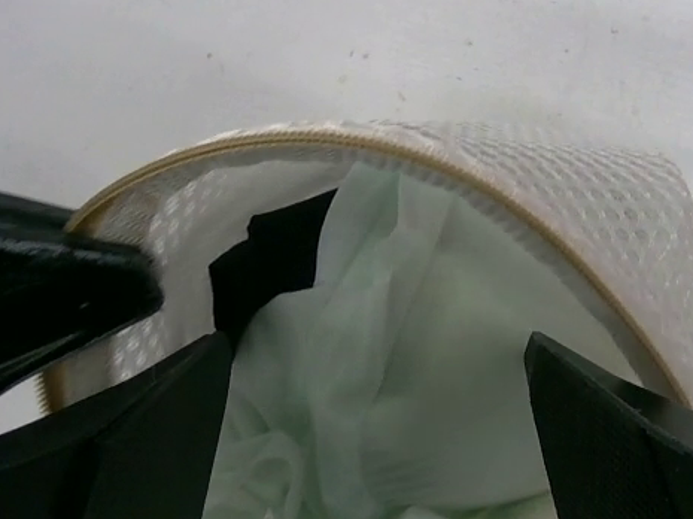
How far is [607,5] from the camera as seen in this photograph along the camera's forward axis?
25.5 cm

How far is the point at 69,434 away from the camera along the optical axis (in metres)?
0.085

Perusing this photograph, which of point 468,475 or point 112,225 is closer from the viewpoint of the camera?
point 112,225

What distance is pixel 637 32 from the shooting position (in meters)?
0.249

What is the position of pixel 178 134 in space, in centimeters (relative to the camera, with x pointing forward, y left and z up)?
(33.6, 9.5, 7.0)

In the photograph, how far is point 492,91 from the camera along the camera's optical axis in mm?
271

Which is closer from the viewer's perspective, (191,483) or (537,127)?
(191,483)

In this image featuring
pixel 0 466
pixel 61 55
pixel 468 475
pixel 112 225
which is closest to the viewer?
pixel 0 466

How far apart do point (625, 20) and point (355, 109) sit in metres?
0.130

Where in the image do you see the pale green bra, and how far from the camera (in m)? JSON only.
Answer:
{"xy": [412, 391], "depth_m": 0.160}

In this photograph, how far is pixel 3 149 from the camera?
1.275 ft

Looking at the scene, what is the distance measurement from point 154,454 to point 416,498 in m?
0.089

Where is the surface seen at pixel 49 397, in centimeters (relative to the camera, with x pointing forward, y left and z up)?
(10.6, 5.3, -2.5)

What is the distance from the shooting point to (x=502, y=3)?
27.3 centimetres

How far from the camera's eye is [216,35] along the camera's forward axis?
33.3cm

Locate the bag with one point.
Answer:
(620,219)

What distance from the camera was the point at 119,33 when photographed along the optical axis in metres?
0.360

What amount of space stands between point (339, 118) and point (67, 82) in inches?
7.42

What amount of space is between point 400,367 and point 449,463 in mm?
31
